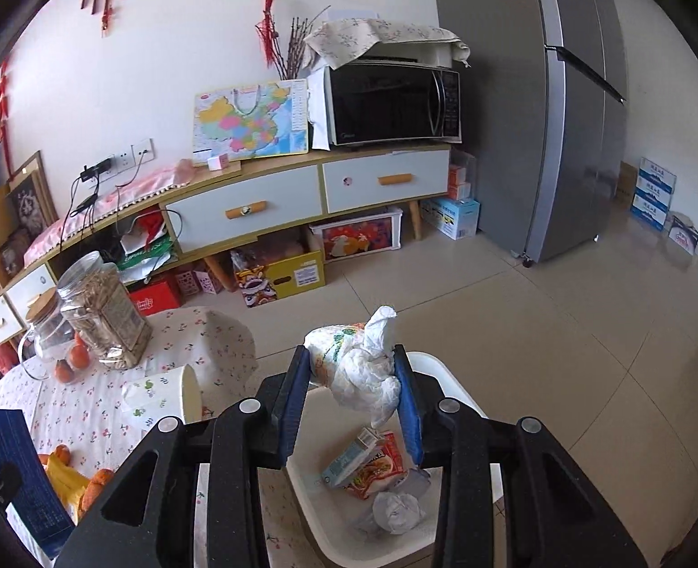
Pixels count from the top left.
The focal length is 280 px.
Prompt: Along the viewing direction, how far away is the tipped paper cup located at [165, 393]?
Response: About 21.2 cm.

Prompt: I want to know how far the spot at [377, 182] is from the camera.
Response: About 87.4 cm.

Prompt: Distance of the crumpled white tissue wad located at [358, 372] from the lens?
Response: About 10.1 cm.

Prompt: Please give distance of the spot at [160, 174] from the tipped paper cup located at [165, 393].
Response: About 76.9 cm.

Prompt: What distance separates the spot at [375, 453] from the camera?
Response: About 39.7 cm.

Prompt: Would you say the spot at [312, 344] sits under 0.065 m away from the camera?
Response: Nope.

